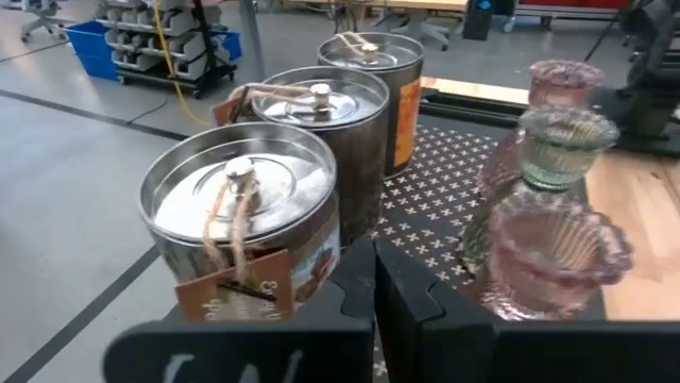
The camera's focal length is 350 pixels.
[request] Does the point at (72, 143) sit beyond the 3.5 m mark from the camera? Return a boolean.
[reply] false
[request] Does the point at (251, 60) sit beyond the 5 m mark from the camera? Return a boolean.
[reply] false
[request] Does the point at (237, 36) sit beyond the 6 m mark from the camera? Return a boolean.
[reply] false
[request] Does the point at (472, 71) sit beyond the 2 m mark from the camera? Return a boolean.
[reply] true
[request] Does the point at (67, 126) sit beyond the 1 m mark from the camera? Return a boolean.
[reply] true
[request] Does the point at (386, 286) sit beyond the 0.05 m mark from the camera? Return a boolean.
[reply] true
